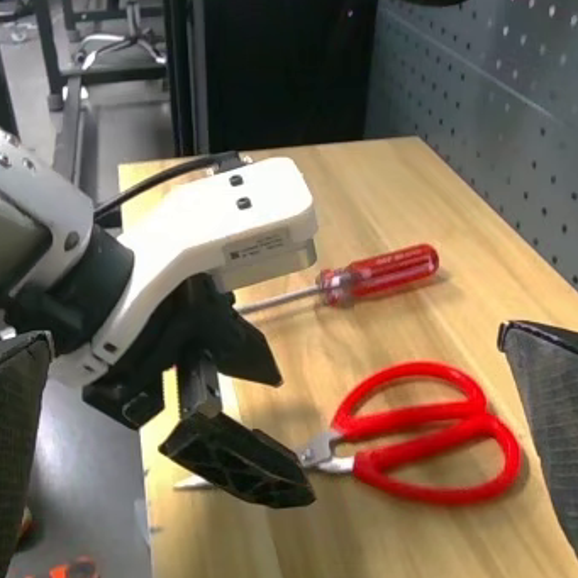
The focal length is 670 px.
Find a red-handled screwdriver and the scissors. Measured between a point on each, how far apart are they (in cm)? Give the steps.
Red-handled screwdriver: pixel (389, 272), depth ≈ 43.0 cm
Scissors: pixel (370, 466), depth ≈ 30.9 cm
Difference in the image plane ≈ 10.2 cm
Depth difference = 43.0 - 30.9 = 12.1 cm
Distance = √(difference in the image plane² + depth difference²) = √(10.2² + 12.1²) = 15.8 cm
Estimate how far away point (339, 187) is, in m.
0.558
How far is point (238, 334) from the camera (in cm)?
27.6
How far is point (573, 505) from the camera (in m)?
0.086
